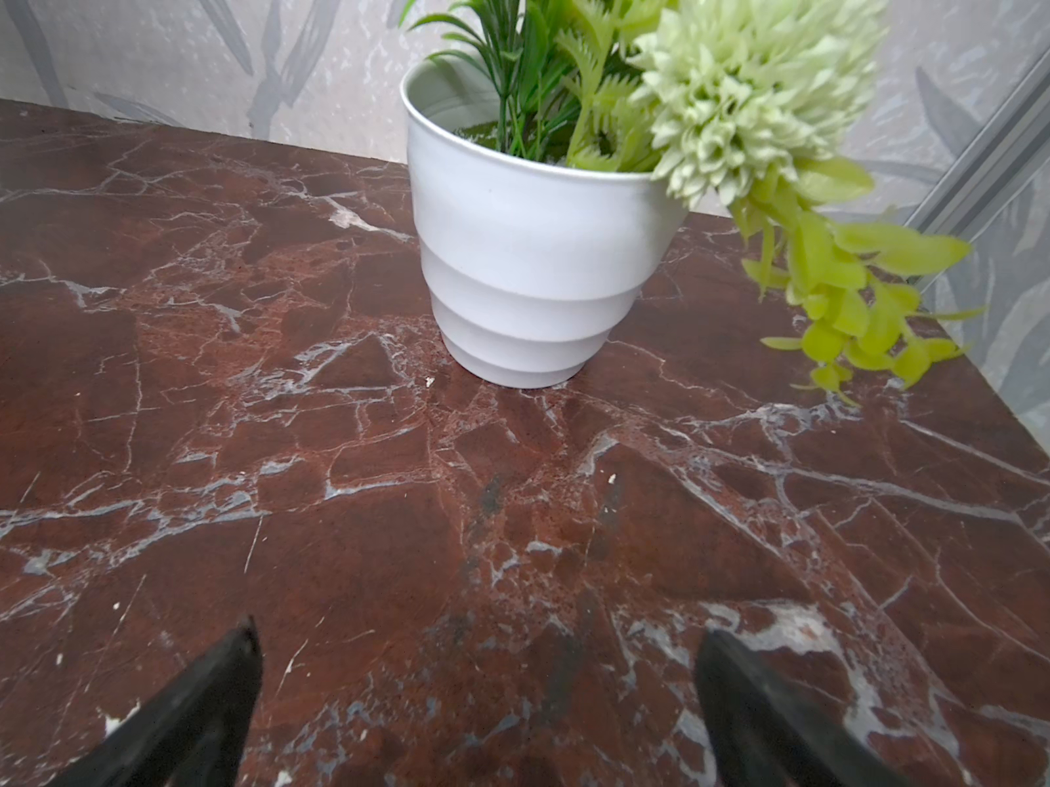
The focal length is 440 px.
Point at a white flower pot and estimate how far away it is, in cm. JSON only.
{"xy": [547, 241], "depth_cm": 15.7}
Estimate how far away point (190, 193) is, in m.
0.331
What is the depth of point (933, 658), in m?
0.170
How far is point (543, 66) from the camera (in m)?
0.161
